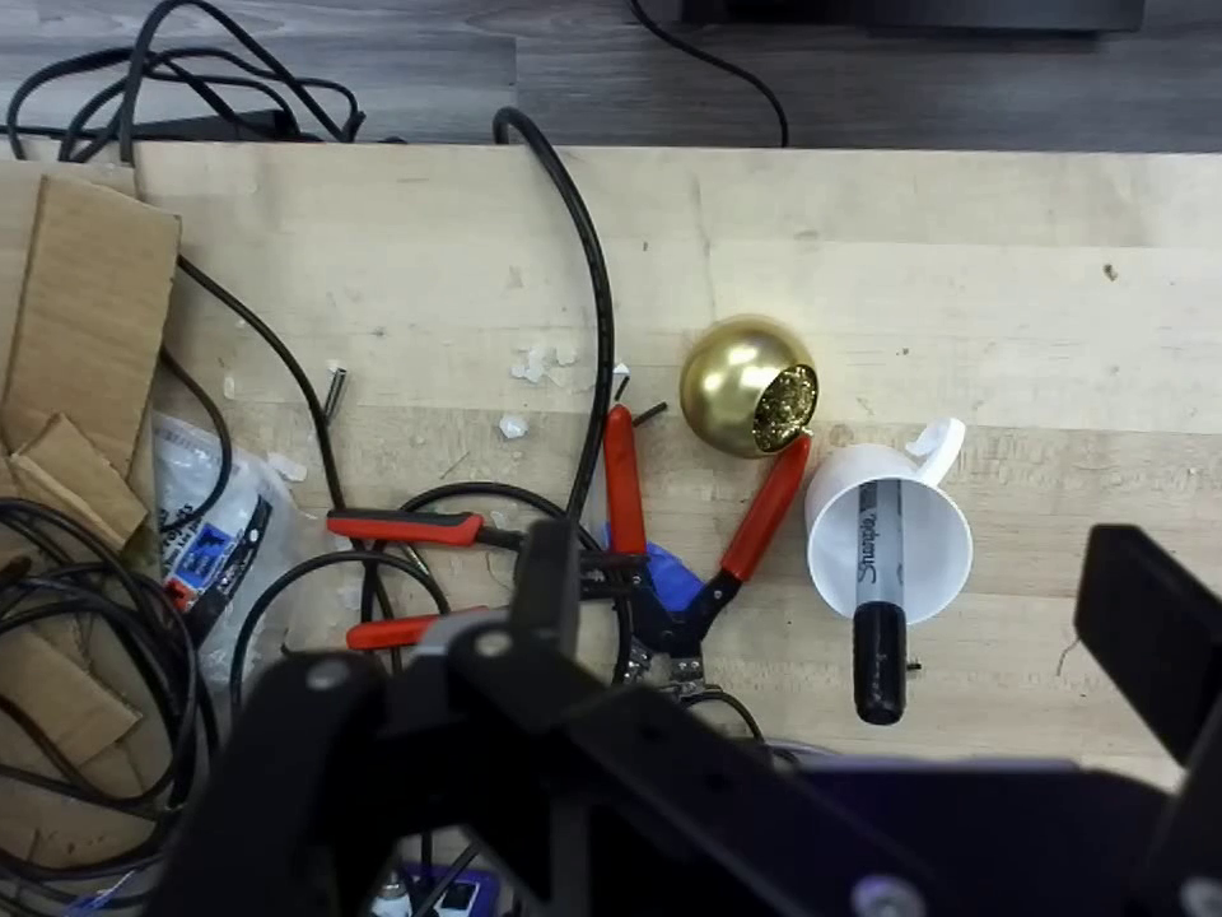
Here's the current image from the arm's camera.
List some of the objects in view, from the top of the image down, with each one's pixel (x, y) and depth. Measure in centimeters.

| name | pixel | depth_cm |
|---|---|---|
| black cable | [507, 119] | 49.2 |
| brown cardboard piece | [98, 280] | 46.6 |
| gold ball | [749, 385] | 42.2 |
| brown cardboard piece | [60, 469] | 48.3 |
| red handled pliers | [467, 529] | 49.8 |
| white mug | [936, 533] | 44.1 |
| clear plastic bag | [214, 567] | 51.7 |
| black marker | [880, 618] | 40.7 |
| red handled pliers | [679, 634] | 51.5 |

